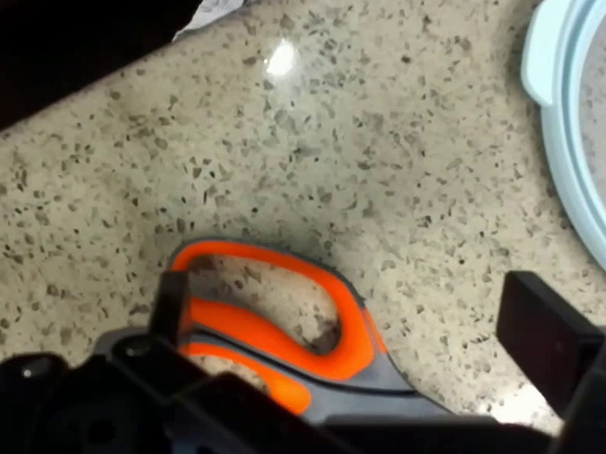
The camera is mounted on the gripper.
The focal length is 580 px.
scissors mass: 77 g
Who's farther from the camera here, pixel <509, 227> or pixel <51, 125>? -> pixel <509, 227>
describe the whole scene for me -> A pair of scissors with orange and grey handles lies on a speckled beige stone-like surface, partly hidden by the black gripper at the bottom of the frame. At the right edge is part of a round item with a pale blue rim and a tab. The top-left corner is dark, with a bit of something whitish beside it.
Which of pixel <107, 447> or pixel <195, 220> is the shorter distance from the camera? -> pixel <107, 447>
how far is the orange handles seen at <342, 358> from pixel <178, 178> in real life
Measure in cm. Digits only. -> 8.7
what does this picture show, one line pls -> A wrist-camera view of orange-and-grey-handled scissors on a speckled countertop, with a black gripper in front and part of a pale-blue-rimmed round item at the right.
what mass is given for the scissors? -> 77 g
Quick sanity check: the orange handles seen at <342, 358> more than 32 cm out from the camera? (Y/N) -> N.
